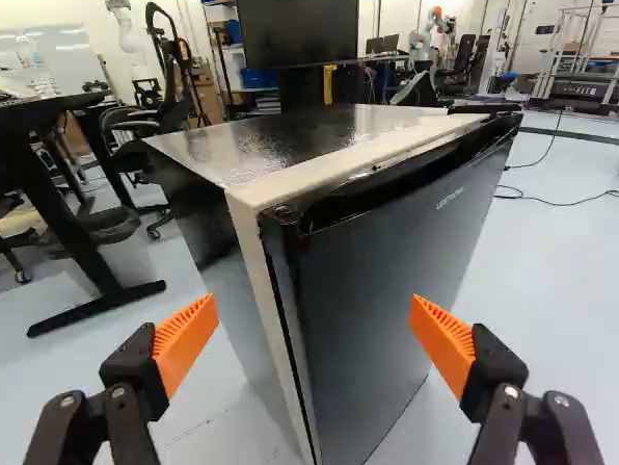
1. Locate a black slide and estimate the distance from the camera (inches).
not in view
